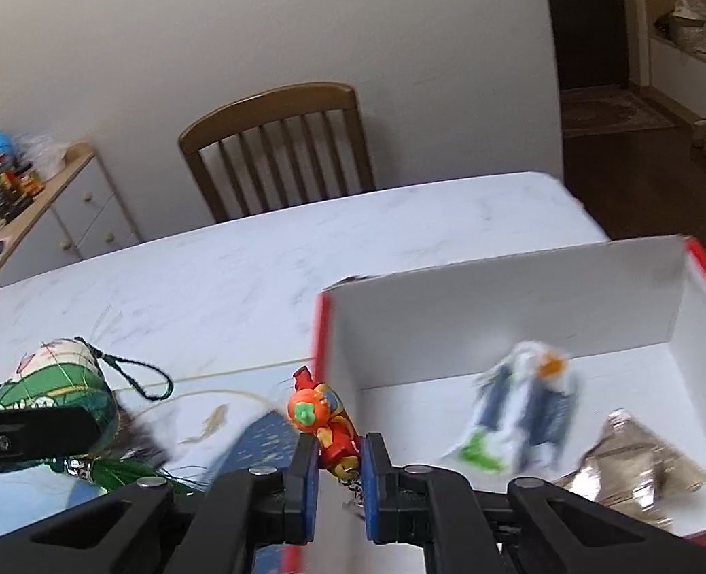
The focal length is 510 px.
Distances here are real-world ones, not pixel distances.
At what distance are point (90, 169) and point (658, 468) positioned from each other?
141.8 cm

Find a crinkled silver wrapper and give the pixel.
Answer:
[636, 470]

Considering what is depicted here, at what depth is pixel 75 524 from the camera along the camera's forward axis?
0.220 feet

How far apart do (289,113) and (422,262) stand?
0.774m

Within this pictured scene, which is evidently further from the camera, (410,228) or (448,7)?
(448,7)

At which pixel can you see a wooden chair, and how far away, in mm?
(279, 147), 1258 mm

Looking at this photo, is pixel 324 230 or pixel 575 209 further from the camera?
pixel 324 230

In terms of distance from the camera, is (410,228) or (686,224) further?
(686,224)

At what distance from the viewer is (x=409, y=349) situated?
1.280ft

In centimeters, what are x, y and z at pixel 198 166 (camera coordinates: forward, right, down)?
(119.9, -37.9, -30.1)

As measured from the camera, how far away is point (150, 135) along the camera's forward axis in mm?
1284

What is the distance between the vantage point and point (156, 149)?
4.298 feet

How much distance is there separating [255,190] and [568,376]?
107.4 centimetres

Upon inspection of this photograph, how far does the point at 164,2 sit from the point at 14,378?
121.4 centimetres

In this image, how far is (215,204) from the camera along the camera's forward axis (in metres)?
1.277

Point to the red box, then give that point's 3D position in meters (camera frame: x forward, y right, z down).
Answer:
(568, 293), at (0.351, 0.158, 0.003)

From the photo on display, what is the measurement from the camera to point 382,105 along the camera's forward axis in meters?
1.277

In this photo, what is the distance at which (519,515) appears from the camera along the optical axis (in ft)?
0.260

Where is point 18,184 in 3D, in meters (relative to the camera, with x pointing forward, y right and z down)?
(1.089, -0.858, -0.281)

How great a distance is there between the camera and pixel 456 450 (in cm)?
31.5
